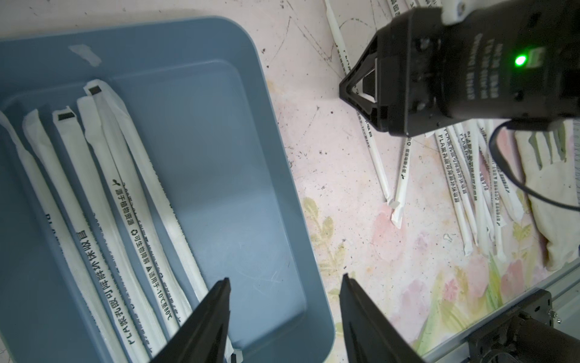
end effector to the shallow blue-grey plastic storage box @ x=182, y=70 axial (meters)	0.127
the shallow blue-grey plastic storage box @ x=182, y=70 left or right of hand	left
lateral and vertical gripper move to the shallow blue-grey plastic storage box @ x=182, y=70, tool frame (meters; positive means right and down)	[-0.087, -0.087]
